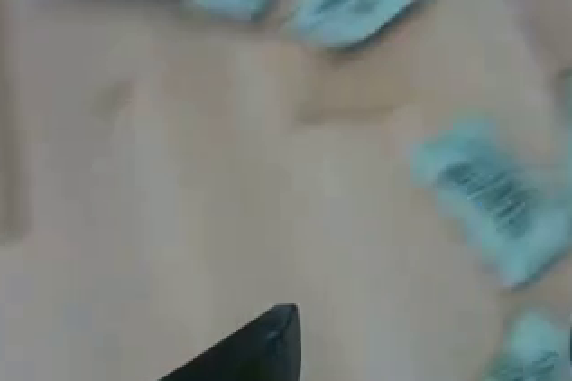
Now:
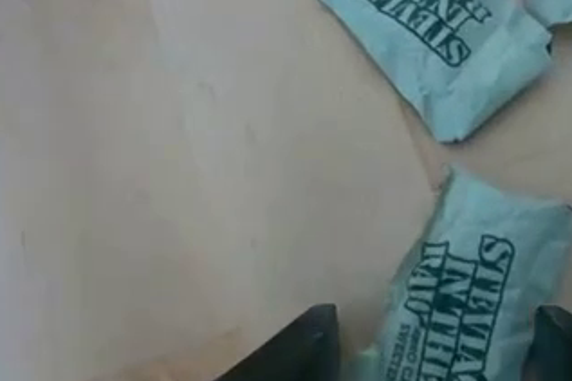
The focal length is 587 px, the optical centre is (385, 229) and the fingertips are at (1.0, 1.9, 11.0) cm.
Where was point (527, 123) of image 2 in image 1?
[561, 277]
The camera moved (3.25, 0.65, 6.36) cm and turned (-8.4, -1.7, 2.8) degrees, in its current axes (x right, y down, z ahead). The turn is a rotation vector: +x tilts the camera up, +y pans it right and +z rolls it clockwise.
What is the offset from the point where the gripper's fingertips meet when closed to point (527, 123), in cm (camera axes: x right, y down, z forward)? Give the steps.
In image 1: (561, 277)
Lens distortion: small
Corrected for the turn = (561, 277) rotated by (8.4, 1.7, -2.8) degrees = (580, 182)
Shift in y = 182 - 123 = 59 px
Pixels from centre = 182 - 229 = -47 px
Depth = (focal length · move down - pixels from centre · move ahead) / shift = (587 · 0.65 - (-47) · 6.36) / 59 = (381.55 - (-298.92)) / 59 = 680.47 / 59 = 11.5 cm
Right of the camera = (x - centre x) · depth / focal length = (527 - 385) · 11.5 / 587 = 2.8 cm
Down from the camera = (y - centre y) · depth / focal length = (123 - 229) · 11.5 / 587 = -2.1 cm
From the fingertips = (right, down, depth) - fingertips = (2.8, -2.1, 11.5) - (1.0, 1.9, 11.0) = (1.8, -4.0, 0.5) cm
Would closing now pinch that exact spot? no
